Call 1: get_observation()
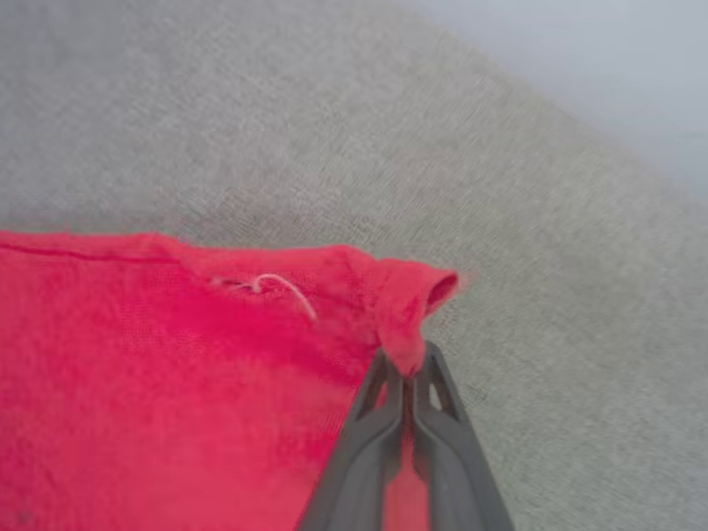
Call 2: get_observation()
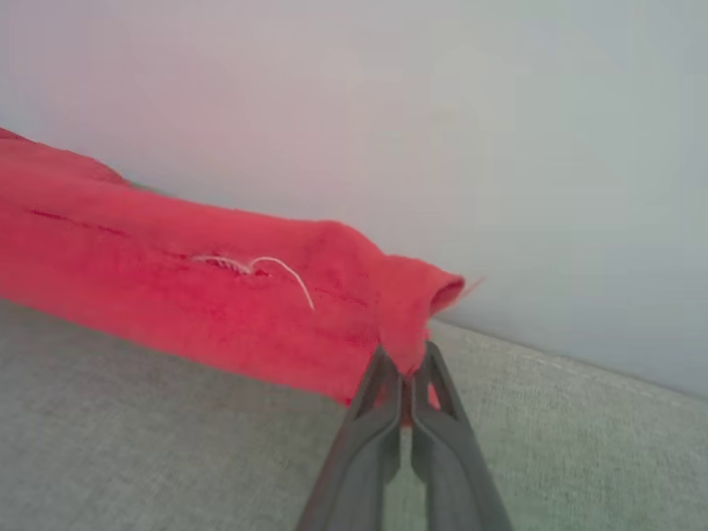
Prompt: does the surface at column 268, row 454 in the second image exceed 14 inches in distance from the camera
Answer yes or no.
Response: no

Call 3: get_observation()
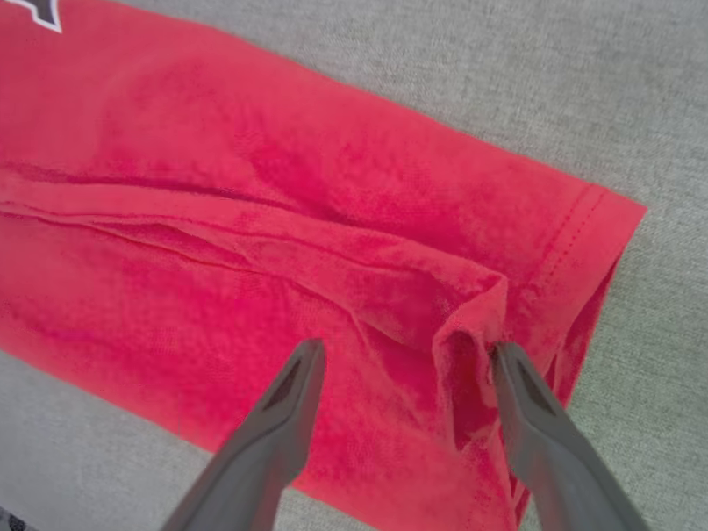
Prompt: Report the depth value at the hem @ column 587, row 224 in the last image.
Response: About 4.7 inches.

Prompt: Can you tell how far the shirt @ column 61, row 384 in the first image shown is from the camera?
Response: Looks like 6.7 inches.

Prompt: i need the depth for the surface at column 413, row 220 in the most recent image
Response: It's 5.3 inches away.

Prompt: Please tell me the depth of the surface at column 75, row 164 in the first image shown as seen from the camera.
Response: Roughly 8.1 inches from the viewpoint.

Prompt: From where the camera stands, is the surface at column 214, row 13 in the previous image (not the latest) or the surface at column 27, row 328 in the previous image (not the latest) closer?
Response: The surface at column 27, row 328 in the previous image (not the latest) is closer to the camera.

